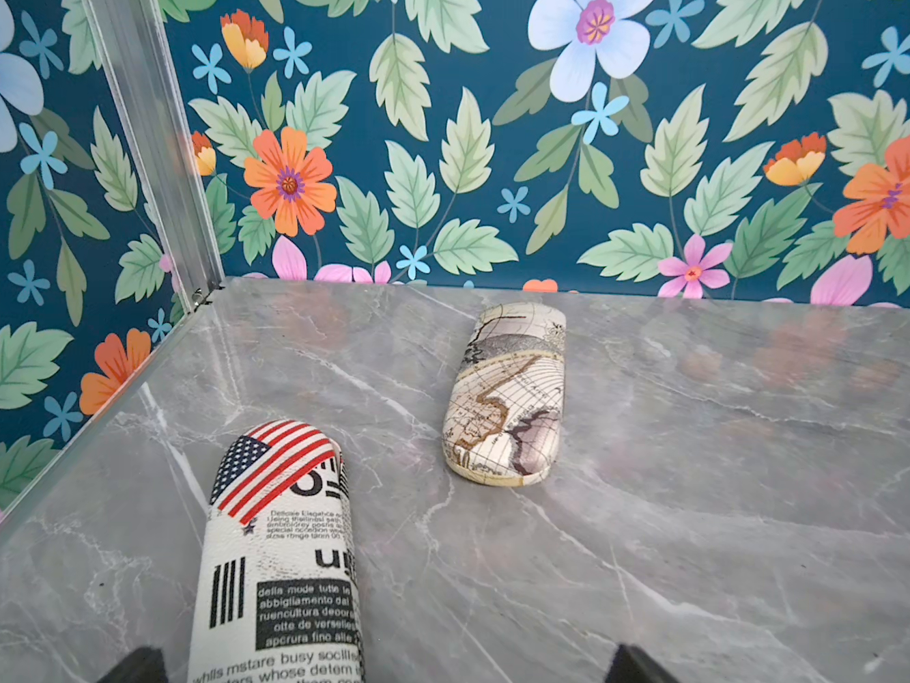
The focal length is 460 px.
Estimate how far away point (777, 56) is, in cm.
30.8
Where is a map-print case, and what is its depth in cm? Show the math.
Location: (508, 391)
Opposite edges: (453, 389), (563, 398)
Size in pixels = sqrt((563 - 453)^2 + (398 - 389)^2) = 110 px
Physical size: about 5.9 cm
Depth = focal length * physical size / size in pixels = 460 * 5.9 / 110 = 24.7 cm
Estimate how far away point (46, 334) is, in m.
0.327
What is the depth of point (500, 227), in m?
0.407
